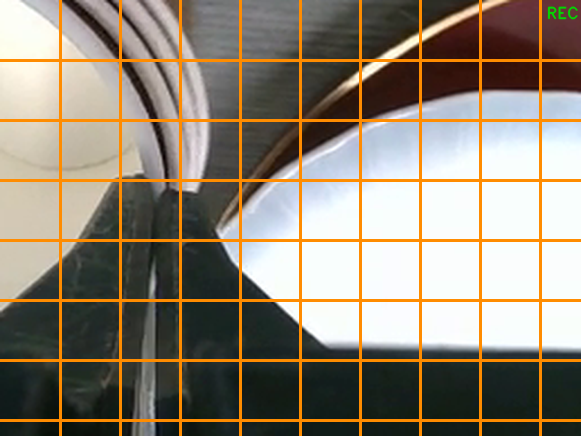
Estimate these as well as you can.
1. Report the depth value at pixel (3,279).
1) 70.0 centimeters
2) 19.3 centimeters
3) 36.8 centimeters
2
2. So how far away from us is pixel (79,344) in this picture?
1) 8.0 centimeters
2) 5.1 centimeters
1
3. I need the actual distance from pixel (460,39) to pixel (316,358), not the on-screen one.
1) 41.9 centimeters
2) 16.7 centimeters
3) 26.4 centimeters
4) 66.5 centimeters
3
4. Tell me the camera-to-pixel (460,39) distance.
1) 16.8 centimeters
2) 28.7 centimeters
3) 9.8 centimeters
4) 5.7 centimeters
2
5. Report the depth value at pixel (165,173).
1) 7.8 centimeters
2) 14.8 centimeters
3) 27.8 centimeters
2
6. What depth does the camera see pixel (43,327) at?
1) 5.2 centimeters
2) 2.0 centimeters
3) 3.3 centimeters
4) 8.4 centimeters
4
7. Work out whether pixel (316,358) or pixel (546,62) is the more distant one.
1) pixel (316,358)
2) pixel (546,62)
2
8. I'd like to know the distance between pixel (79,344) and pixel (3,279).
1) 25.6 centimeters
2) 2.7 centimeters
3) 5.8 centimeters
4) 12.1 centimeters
4
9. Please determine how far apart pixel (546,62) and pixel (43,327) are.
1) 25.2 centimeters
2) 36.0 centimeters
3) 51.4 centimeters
1
